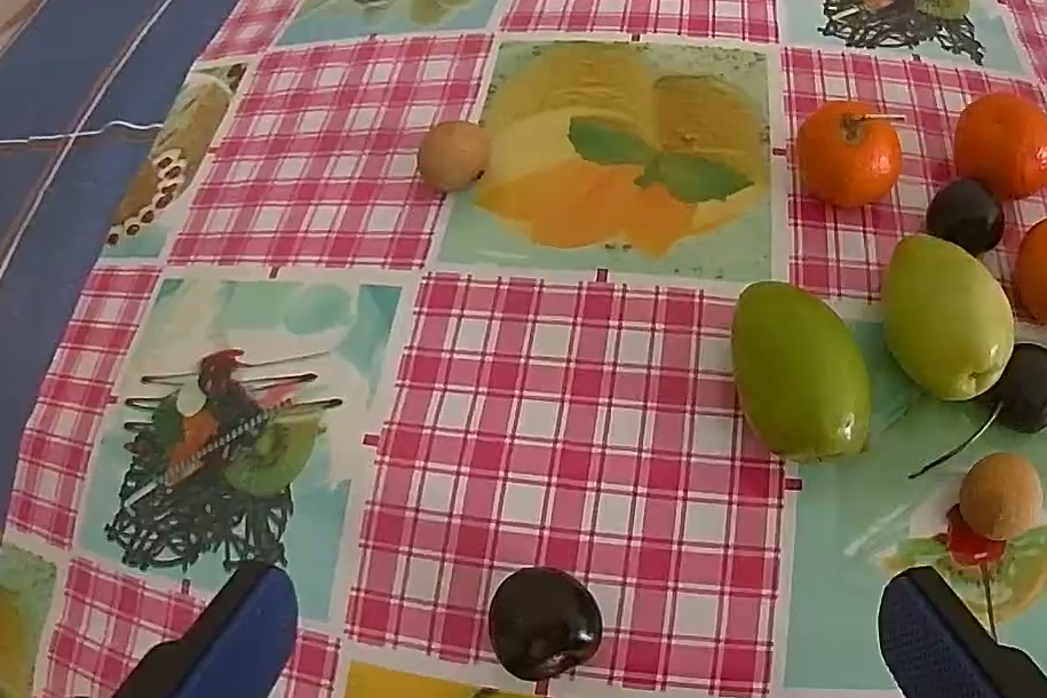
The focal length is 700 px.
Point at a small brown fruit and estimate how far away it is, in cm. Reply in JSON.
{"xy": [452, 156], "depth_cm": 23.3}
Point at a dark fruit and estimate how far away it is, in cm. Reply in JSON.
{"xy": [967, 219], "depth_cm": 20.6}
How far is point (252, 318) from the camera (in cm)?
23.7
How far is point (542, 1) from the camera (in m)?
0.293
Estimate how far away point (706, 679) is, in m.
0.173
